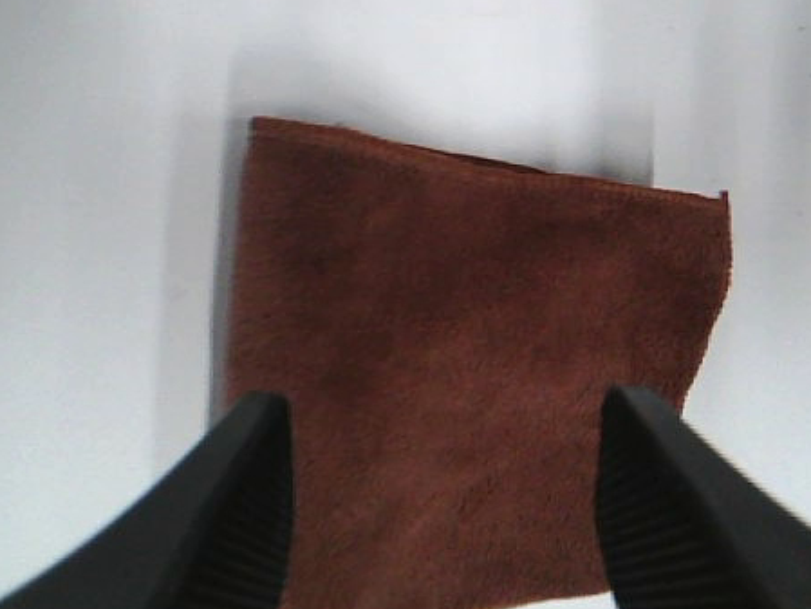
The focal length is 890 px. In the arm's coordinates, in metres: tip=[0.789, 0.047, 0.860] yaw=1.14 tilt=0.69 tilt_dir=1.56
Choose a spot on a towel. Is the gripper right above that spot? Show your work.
Towel: pixel (481, 317)
Spot straight below the gripper: (121, 302)
Gap right in the image ≈ 0.106 m
Gap up in the image ≈ -0.014 m
Image right, in the arm's axes = (cos(yaw), sin(yaw)) = (cos(1.14), sin(1.14)) = (0.418, 0.909)
Image up, in the arm's axes = (-sin(yaw), cos(yaw)) = (-0.909, 0.418)
Move = gap right × image right + gap up × image up = 0.106 × (0.418, 0.909) + (-0.014) × (-0.909, 0.418) = (0.057, 0.091) m
Target = tip + move = (0.789, 0.047) + (0.057, 0.091) = (0.846, 0.138) m
Distance to move = √(0.057² + 0.091²) = 0.107 m
Lined up (within 0.02 m)? 0.107 ≥ 0.02, so no
